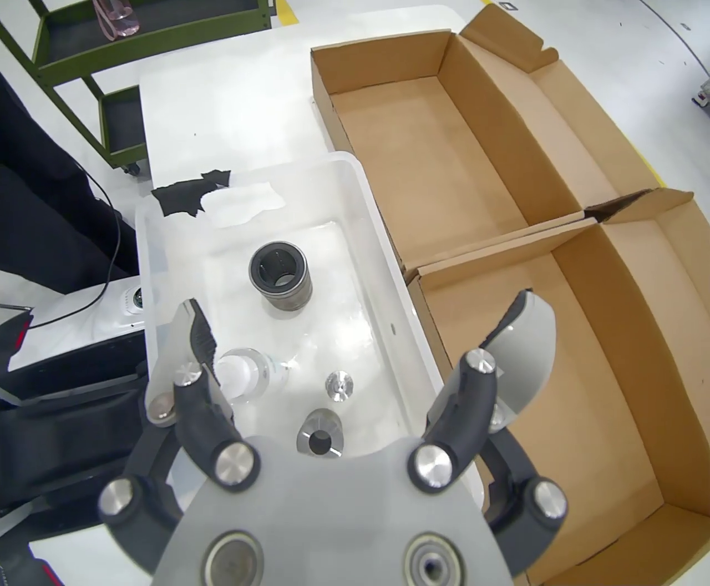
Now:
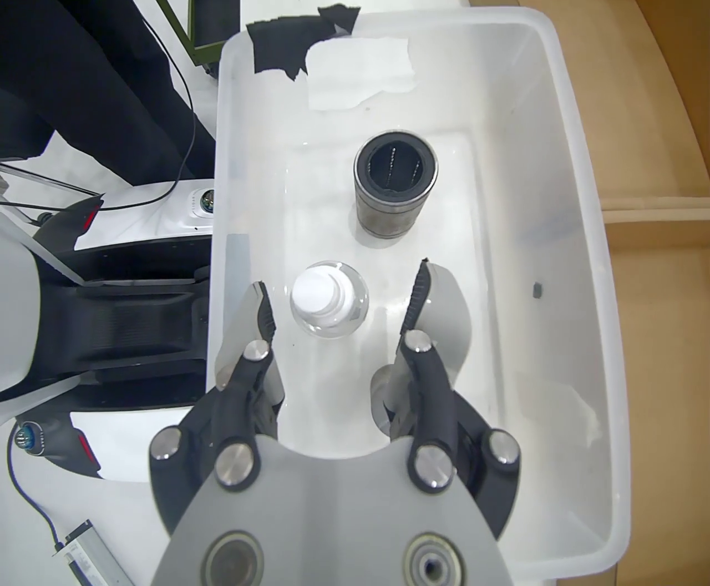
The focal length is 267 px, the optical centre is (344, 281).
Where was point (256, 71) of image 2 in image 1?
[165, 215]
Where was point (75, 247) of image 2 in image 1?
[9, 368]
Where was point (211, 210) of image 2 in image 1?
[143, 307]
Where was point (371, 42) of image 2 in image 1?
[244, 188]
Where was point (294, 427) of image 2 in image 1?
hidden
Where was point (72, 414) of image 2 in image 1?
[31, 544]
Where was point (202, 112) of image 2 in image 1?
[124, 209]
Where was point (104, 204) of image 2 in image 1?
[34, 320]
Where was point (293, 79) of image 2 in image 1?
[194, 216]
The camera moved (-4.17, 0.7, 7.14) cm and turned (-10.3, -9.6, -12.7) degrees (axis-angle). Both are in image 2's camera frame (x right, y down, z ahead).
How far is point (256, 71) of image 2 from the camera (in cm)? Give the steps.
Same point in image 1: (165, 215)
Lens distortion: too large to triangulate
Estimated depth ~ 16.6 cm
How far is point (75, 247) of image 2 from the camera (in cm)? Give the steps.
Same point in image 1: (9, 368)
Lens distortion: too large to triangulate
Estimated depth ~ 50.3 cm
